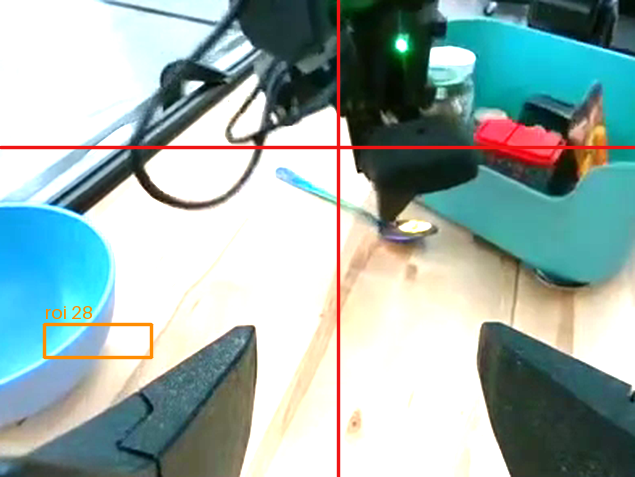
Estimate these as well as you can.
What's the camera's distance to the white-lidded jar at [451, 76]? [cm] 45.7cm
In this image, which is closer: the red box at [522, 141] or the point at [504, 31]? the red box at [522, 141]
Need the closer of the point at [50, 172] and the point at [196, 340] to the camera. the point at [196, 340]
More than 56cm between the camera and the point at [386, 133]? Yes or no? no
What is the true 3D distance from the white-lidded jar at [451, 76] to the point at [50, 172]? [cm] 206.5cm
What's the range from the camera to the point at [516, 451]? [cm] 8.9cm
